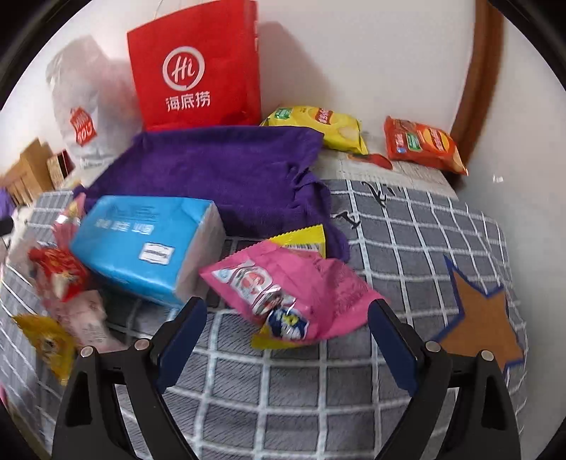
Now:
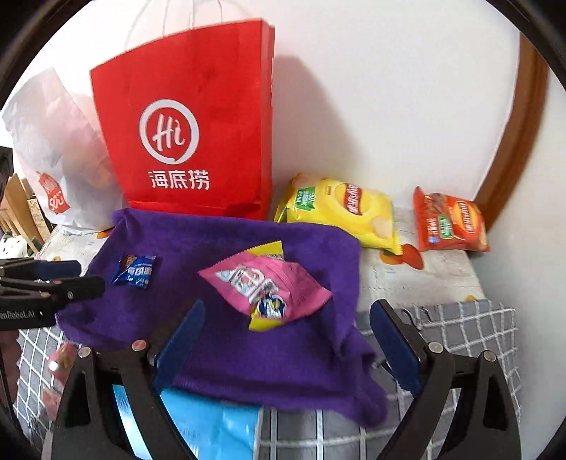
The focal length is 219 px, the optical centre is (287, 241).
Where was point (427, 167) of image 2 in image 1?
[394, 98]
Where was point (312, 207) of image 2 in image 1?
[288, 117]
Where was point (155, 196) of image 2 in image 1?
[169, 117]
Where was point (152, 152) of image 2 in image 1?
[170, 83]
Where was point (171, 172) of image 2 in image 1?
[182, 96]
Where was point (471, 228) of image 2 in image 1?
[443, 148]
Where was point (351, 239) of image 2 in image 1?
[316, 132]
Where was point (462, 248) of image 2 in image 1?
[436, 166]
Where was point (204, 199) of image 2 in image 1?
[206, 112]
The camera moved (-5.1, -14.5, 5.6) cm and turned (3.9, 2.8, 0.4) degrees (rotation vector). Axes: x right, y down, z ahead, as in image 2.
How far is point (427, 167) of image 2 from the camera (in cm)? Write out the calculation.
Same point in image 1: (394, 98)
Lens distortion: too large to triangulate
Estimated depth ≈ 33.1 cm
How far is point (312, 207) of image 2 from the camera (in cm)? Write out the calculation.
Same point in image 1: (288, 117)
Lens distortion: too large to triangulate
Estimated depth ≈ 29.5 cm
